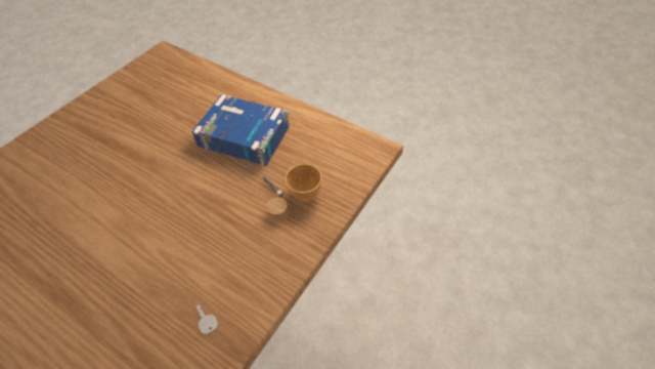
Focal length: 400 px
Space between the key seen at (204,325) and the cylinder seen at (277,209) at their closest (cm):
18.7cm
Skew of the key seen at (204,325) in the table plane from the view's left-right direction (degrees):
54 deg
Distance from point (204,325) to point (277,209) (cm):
22.1cm
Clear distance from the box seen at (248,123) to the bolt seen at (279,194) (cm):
3.0cm
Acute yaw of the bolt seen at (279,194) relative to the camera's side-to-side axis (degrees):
50 deg
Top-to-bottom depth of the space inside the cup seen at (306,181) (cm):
4.5cm
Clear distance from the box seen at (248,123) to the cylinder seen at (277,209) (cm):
9.6cm
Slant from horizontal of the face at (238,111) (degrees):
0 deg
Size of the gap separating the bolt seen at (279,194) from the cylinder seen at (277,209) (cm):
1.2cm
